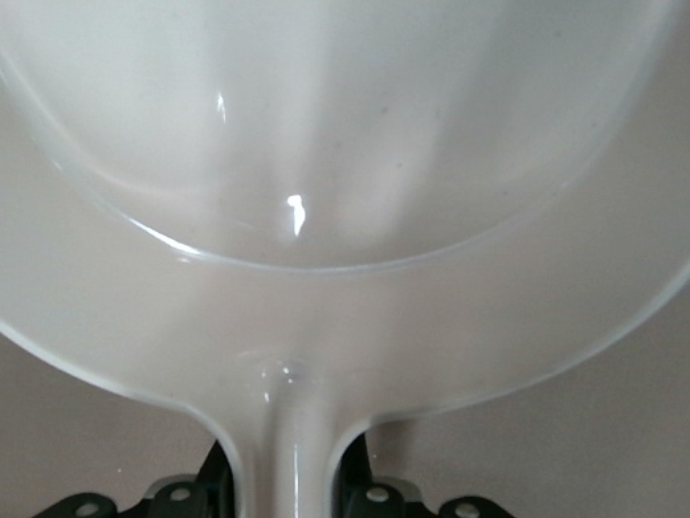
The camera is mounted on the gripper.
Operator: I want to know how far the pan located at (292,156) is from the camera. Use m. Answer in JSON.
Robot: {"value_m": 0.163}
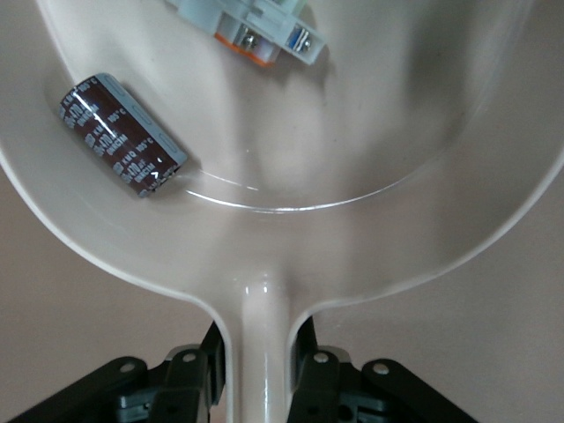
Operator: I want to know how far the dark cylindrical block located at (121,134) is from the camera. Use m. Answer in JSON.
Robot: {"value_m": 0.149}
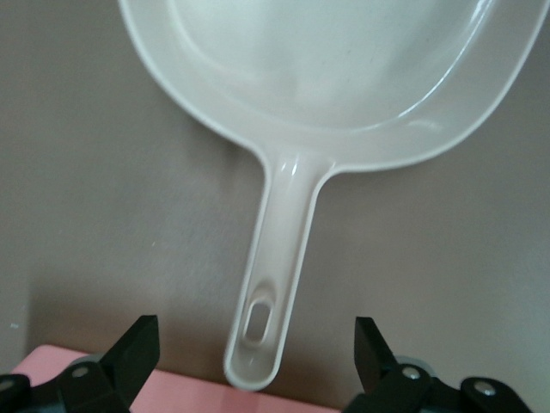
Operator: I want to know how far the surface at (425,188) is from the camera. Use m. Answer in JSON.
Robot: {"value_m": 0.250}
